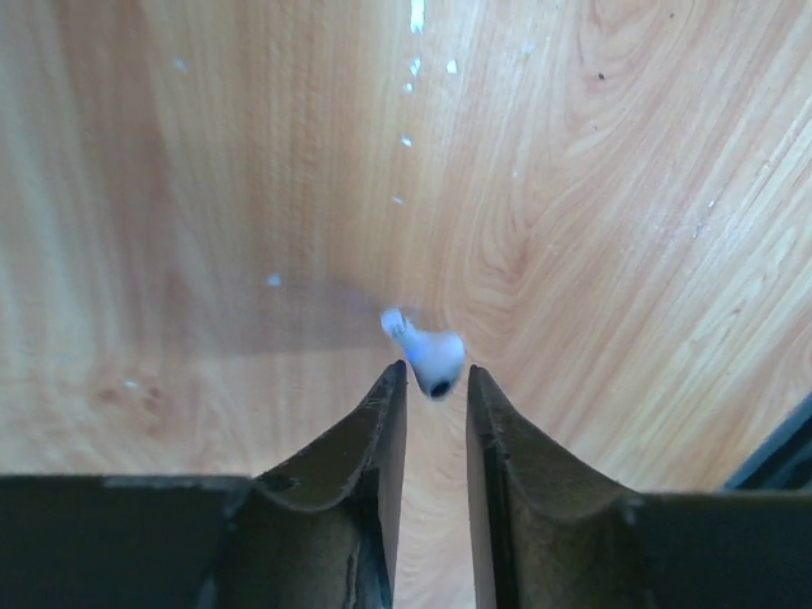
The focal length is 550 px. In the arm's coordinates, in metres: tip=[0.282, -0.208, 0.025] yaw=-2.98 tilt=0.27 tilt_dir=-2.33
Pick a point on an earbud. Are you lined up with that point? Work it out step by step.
Earbud: pixel (434, 349)
Spot straight below the gripper: (425, 334)
Offset right in the image ≈ 0.000 m
Offset up in the image ≈ 0.006 m (as if seen from straight overhead; perspective puts the point's pixel below the landing spot)
Image right, in the arm's axes = (cos(yaw), sin(yaw)) = (cos(-2.98), sin(-2.98)) = (-0.987, -0.161)
Image up, in the arm's axes = (-sin(yaw), cos(yaw)) = (0.161, -0.987)
Move = offset right × image right + offset up × image up = 0.000 × (-0.987, -0.161) + 0.006 × (0.161, -0.987) = (0.001, -0.006) m
Target = tip + move = (0.282, -0.208) + (0.001, -0.006) = (0.283, -0.214) m
Length of the move = √(0.001² + (-0.006)²) = 0.006 m
Lined up (within 0.02 m)? 0.006 < 0.02, so yes
